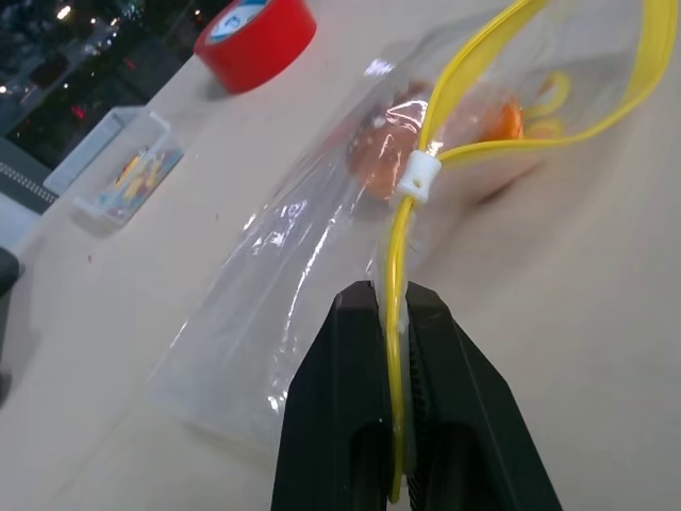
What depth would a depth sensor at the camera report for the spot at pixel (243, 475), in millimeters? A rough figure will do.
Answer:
~149 mm.
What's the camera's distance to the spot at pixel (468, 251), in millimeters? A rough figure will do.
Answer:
~154 mm.
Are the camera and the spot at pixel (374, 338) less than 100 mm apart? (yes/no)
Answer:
Yes.
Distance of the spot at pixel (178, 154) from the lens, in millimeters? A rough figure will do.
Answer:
~374 mm.
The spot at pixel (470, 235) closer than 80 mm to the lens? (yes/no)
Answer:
No.
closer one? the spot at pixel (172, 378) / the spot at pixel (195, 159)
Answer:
The spot at pixel (172, 378).
